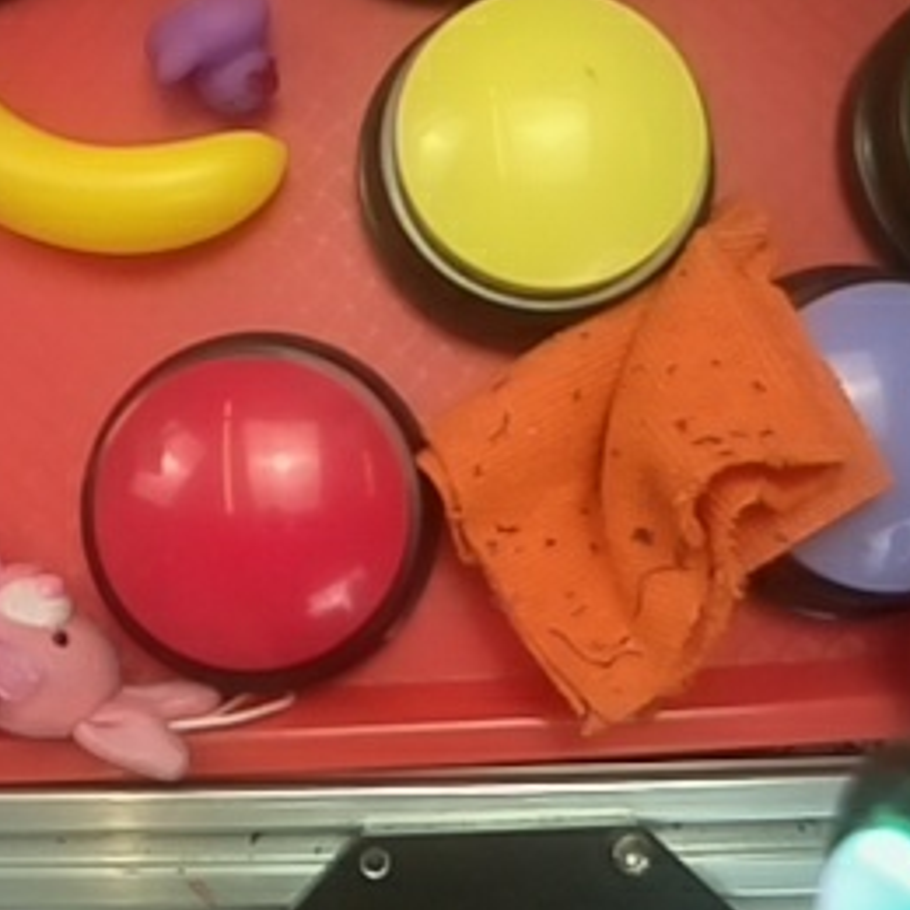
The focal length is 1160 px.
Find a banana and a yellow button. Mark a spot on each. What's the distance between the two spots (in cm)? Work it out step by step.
Banana: at (103, 183), depth ≈ 27.1 cm
Yellow button: at (547, 141), depth ≈ 26.5 cm
Gap across the image ≈ 10.4 cm
Depth gap = 27.1 − 26.5 = 0.6 cm
Total distance = √(gap across the image² + depth gap²) = √(10.4² + 0.6²) = 10.4 cm
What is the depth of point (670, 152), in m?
0.266
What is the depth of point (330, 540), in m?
0.264
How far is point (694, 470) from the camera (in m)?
0.243
